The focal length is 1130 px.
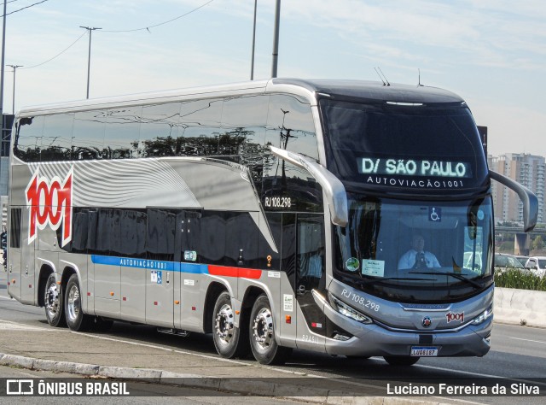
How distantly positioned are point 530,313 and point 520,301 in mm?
496

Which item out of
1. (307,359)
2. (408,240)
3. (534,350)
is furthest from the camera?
(534,350)

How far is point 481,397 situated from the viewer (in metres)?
12.6

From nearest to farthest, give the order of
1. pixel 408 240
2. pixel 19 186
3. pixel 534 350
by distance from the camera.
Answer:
pixel 408 240 → pixel 534 350 → pixel 19 186

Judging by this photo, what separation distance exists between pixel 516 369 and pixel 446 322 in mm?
2622

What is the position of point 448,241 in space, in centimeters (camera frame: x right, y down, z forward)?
(223, 49, 1434)

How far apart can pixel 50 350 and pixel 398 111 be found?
5821 mm

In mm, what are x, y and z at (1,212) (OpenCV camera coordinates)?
(-13323, 481, 55250)

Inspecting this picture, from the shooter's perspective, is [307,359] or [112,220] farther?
[112,220]

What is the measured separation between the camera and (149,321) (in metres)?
18.8

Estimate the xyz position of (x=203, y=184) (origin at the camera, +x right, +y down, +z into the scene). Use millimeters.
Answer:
(-1065, -281, 17266)

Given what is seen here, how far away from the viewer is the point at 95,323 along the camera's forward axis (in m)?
21.6

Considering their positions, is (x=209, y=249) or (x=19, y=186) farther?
(x=19, y=186)

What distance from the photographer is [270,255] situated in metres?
15.5

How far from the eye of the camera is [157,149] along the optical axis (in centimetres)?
1883

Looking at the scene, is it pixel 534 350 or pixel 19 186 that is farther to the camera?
pixel 19 186

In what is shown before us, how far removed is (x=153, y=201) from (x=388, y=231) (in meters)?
5.75

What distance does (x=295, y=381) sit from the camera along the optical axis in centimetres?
1311

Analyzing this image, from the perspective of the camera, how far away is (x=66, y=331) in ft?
67.3

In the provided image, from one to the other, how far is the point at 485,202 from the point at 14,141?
12.7 m

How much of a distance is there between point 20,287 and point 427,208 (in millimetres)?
11840

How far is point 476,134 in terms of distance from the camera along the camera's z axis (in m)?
15.0

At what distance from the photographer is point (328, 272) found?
14133 millimetres
